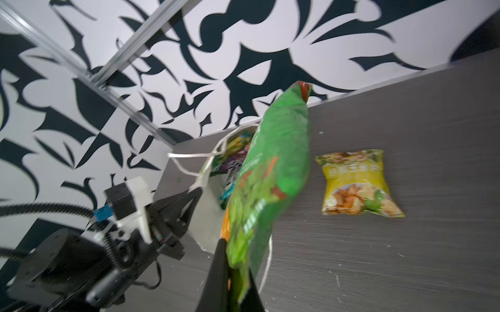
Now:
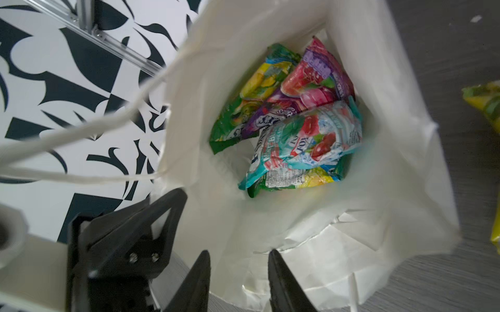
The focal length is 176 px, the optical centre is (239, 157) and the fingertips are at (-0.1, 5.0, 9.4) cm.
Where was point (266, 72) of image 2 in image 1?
[239, 140]
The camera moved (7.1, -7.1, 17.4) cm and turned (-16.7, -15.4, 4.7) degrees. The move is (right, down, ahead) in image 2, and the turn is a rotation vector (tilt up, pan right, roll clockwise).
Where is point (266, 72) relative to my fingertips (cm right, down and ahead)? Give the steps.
Match in image 1: (239, 140)
Lens distortion: small
With the camera's turn undone = (239, 140) rotated by (16.7, 15.4, -4.7) degrees = (286, 81)
Disparity in x = 286 − 266 = 20 px
Pixels from centre = 286 − 239 = 47 px
Depth = (focal length × move right − pixels from centre × move ahead) / disparity = (176 × 7.1 − 47 × 17.4) / 20 = (1249.6 − 817.8) / 20 = 431.8 / 20 = 21.6 cm
Right of the camera ≈ 3.3 cm
Down from the camera ≈ -9.8 cm
From the fingertips = (right, down, depth) − fingertips = (3.3, -9.8, 21.6) − (-0.1, 5.0, 9.4) = (3.4, -14.8, 12.2) cm
Between the fingers? no
